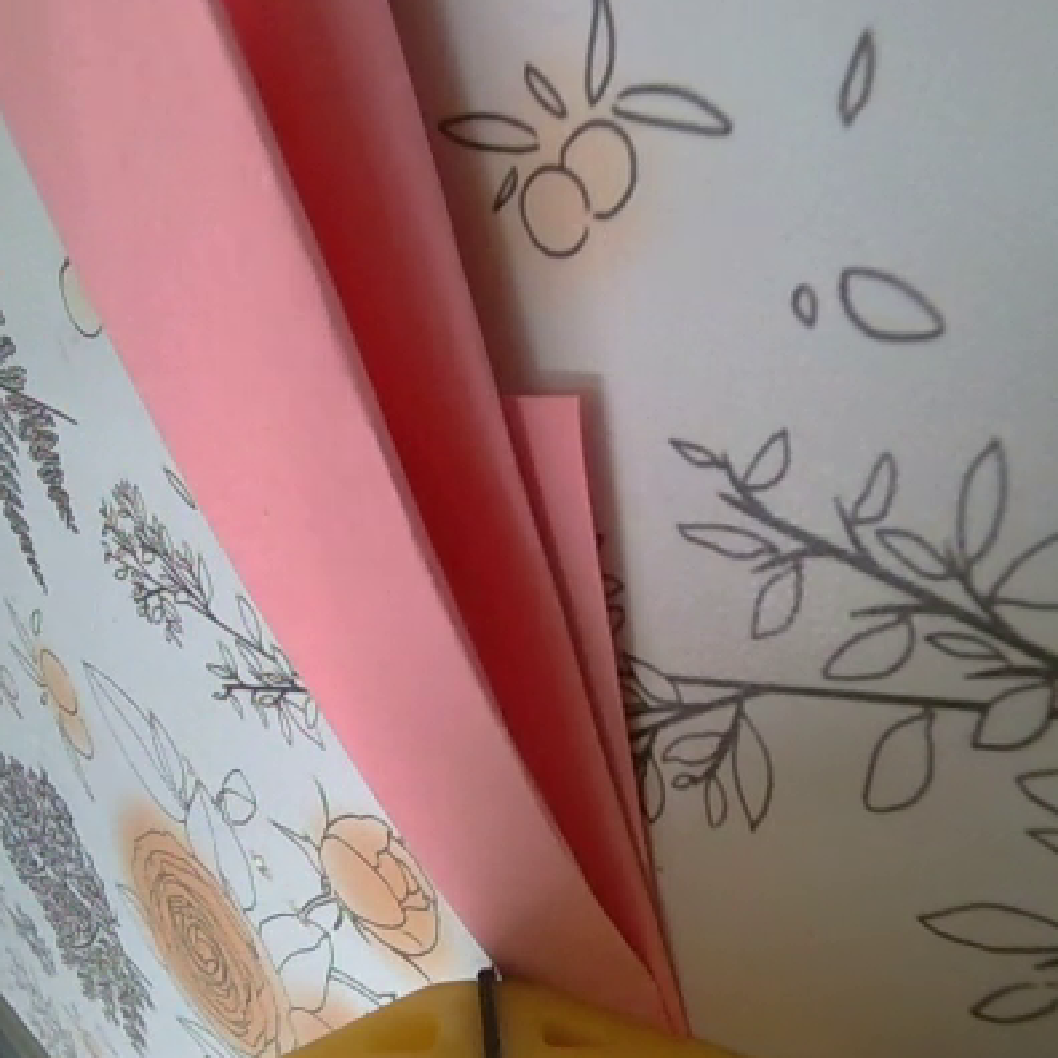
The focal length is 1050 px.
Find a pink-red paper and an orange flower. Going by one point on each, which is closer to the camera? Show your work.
Pink-red paper: pixel (324, 404), depth ≈ 7.0 cm
Orange flower: pixel (378, 880), depth ≈ 10.3 cm
Depths: 7.0 < 10.3
Closer: pink-red paper
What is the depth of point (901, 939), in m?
0.060
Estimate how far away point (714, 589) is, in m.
0.061
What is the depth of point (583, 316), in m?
0.060
